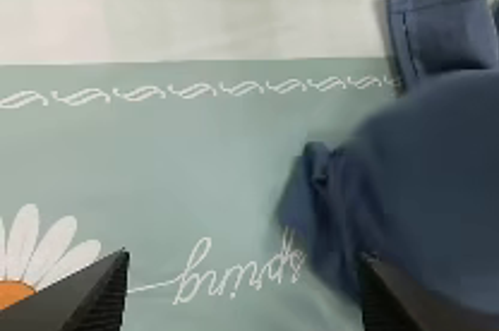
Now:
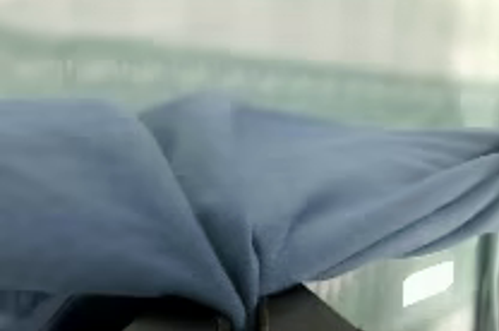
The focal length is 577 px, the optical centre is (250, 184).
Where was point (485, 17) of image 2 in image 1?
out of view
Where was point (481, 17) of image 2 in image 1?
out of view
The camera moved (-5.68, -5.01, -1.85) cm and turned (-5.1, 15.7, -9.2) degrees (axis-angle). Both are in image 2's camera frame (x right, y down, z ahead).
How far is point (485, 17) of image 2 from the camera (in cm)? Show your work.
In image 1: out of view, so can't triangulate
Depth by eye: about 64.7 cm
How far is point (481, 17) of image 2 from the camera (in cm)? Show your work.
In image 1: out of view, so can't triangulate
Depth by eye: about 64.0 cm
